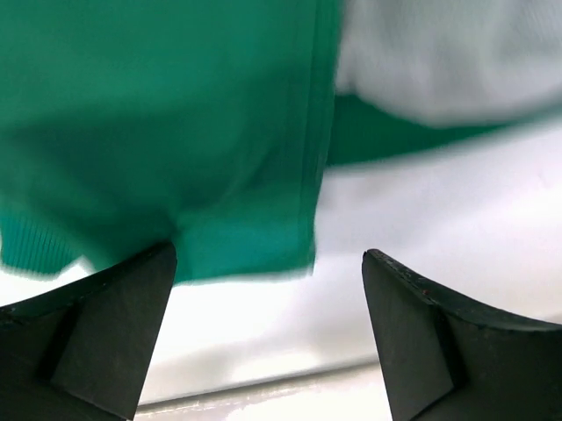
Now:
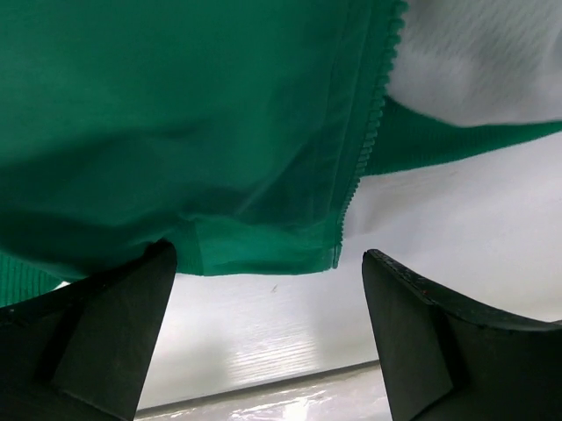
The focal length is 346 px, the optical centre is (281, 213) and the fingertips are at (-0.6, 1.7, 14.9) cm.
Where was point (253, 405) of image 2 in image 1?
[254, 403]
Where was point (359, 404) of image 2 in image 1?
[357, 404]
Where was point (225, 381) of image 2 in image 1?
[228, 377]
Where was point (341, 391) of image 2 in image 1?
[339, 390]
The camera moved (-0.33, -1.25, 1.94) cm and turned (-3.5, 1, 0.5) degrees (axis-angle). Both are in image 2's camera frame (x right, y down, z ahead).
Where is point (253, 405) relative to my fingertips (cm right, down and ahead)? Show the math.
In image 1: (254, 403)
Lens distortion: small
With the camera's turn undone = (254, 403) rotated by (3.5, -1, -0.5) degrees = (250, 377)
Parallax in y = 377 - 405 = -28 px
Pixels from centre = 377 - 213 = 164 px
Depth = (focal length * move down - pixels from centre * move ahead) / parallax = (346 * (-1.25) - 164 * 1.94) / (-28) = (-432.5 - 318.16) / (-28) = -750.66 / (-28) = 26.8 cm
Right of the camera = (x - centre x) * depth / focal length = (253 - 281) * 26.8 / 346 = -2.2 cm
Down from the camera = (y - centre y) * depth / focal length = (405 - 213) * 26.8 / 346 = 14.9 cm
Offset = (right, down, depth) - fingertips = (-2.2, 14.9, 26.8) - (-0.6, 1.7, 14.9) = (-1.6, 13.2, 11.9) cm
Between the fingers? no
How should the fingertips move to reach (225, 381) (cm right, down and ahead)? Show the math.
In image 1: (228, 377)
Lens distortion: small
With the camera's turn undone = (228, 377) rotated by (3.5, -1, -0.5) degrees = (225, 353)
Parallax in y = 353 - 381 = -28 px
Pixels from centre = 353 - 213 = 140 px
Depth = (focal length * move down - pixels from centre * move ahead) / parallax = (346 * (-1.25) - 140 * 1.94) / (-28) = (-432.5 - 271.6) / (-28) = -704.1 / (-28) = 25.1 cm
Right of the camera = (x - centre x) * depth / focal length = (225 - 281) * 25.1 / 346 = -4.1 cm
Down from the camera = (y - centre y) * depth / focal length = (381 - 213) * 25.1 / 346 = 12.2 cm
Offset = (right, down, depth) - fingertips = (-4.1, 12.2, 25.1) - (-0.6, 1.7, 14.9) = (-3.5, 10.5, 10.2) cm
Between the fingers? no
